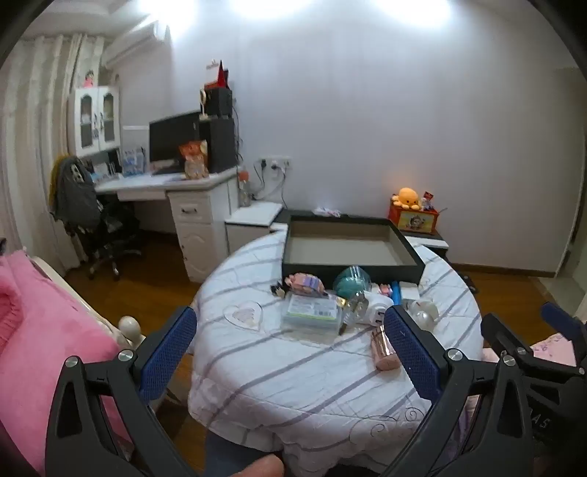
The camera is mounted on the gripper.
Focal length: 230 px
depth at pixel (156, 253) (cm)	187.2
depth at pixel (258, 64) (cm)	124.8
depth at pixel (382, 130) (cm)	131.1
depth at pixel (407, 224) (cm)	135.5
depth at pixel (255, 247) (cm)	55.2
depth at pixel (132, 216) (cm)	164.5
